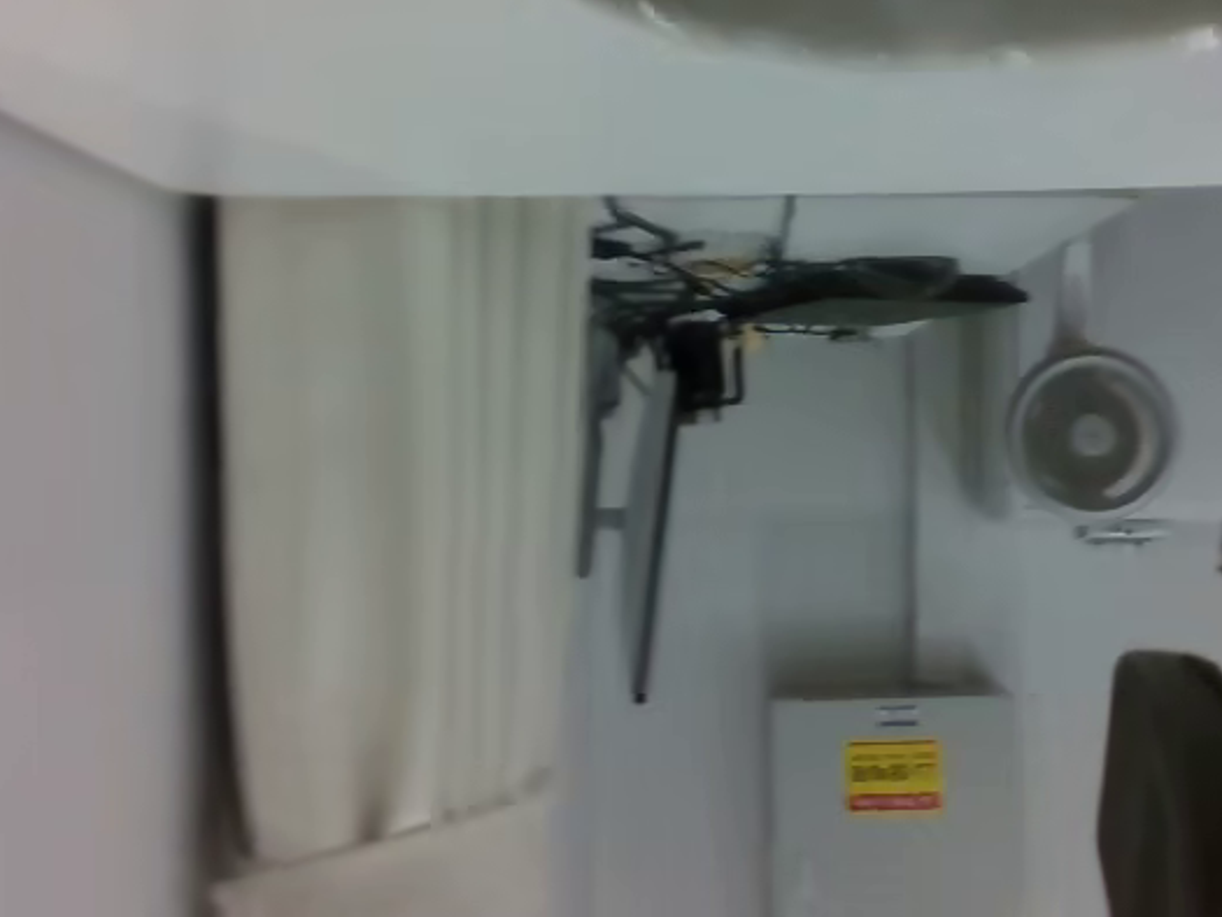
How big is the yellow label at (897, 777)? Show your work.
Physical span ≈ 15.2 cm
Opposite edges: (846, 777), (941, 777)
Span in pixels = 941 - 846 = 95 px
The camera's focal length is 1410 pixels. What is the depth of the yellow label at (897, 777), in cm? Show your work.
Depth = focal length × physical span / span in pixels = 1410 × 15.2 / 95 = 225.6 cm
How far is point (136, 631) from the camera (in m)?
0.609
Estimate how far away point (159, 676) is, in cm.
63.3
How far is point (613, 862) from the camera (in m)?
2.288
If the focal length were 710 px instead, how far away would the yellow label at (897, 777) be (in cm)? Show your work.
Depth = focal length × physical span / span in pixels = 710 × 15.2 / 95 = 113.6 cm
